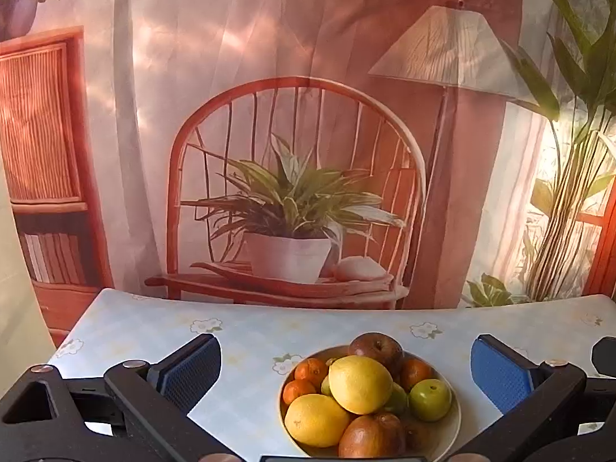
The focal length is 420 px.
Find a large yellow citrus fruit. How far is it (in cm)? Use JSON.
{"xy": [360, 381], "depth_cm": 36.4}
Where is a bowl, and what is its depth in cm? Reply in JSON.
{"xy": [442, 432], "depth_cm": 39.7}
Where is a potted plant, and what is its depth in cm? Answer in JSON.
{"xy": [294, 212], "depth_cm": 64.1}
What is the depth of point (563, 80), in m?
0.584
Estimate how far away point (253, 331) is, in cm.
54.3
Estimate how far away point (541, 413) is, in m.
0.069
